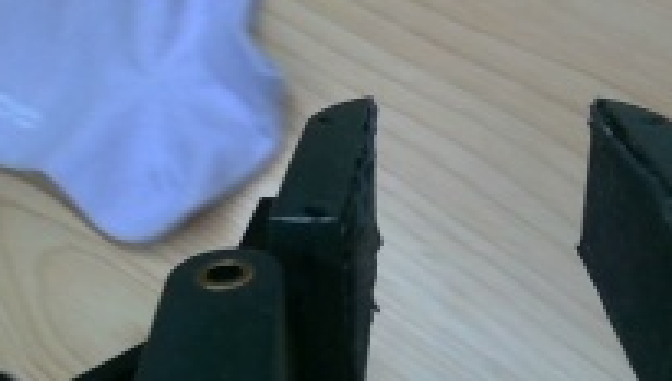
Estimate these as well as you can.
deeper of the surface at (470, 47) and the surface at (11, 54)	the surface at (11, 54)
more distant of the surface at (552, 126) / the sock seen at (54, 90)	the sock seen at (54, 90)
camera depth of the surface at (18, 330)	20.2cm
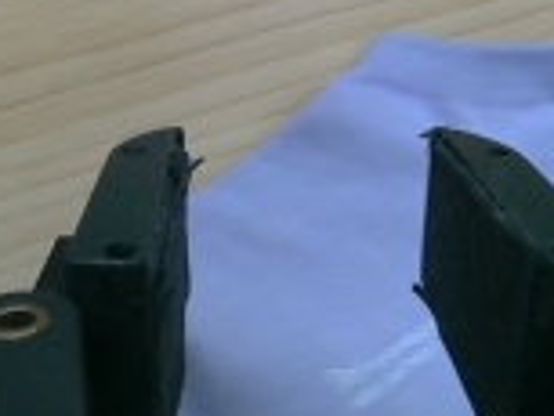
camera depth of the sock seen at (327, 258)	18.9cm
